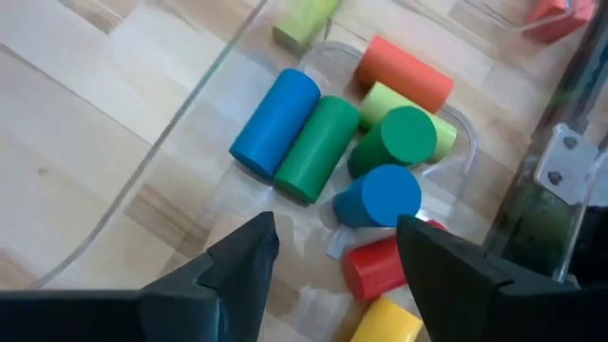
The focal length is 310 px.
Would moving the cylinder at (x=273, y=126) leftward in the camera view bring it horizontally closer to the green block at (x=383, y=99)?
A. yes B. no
B
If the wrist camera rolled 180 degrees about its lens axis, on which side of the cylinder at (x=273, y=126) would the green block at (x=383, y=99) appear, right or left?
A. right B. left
B
